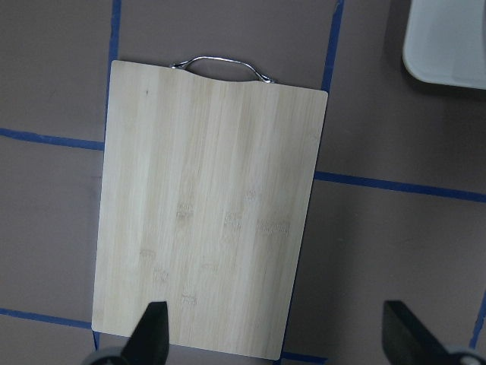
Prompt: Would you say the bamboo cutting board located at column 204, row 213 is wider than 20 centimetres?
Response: yes

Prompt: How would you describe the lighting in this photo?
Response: Dim but even

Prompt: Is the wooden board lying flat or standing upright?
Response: The wooden board is lying flat.

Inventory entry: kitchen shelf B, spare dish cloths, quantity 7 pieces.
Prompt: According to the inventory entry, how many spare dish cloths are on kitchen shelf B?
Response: There are 7 pieces listed.

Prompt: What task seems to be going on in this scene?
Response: A gripper seems to be positioned over a work surface, perhaps about to handle the board.

